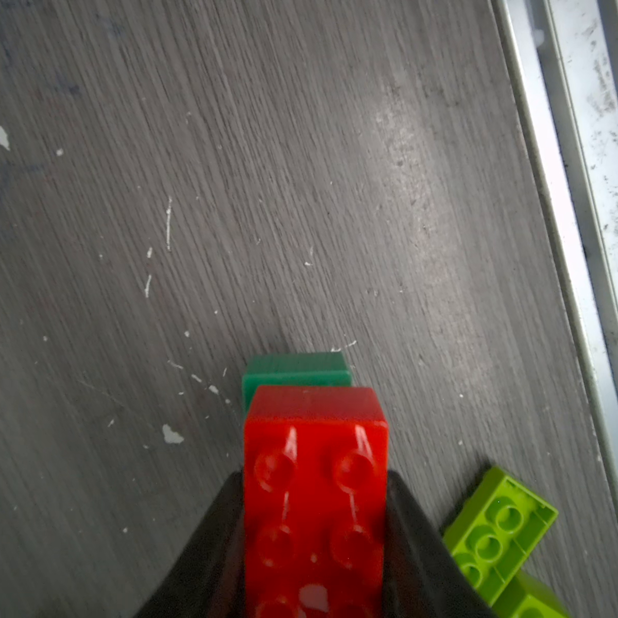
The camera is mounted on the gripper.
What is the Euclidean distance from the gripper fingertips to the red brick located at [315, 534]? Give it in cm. 2.5
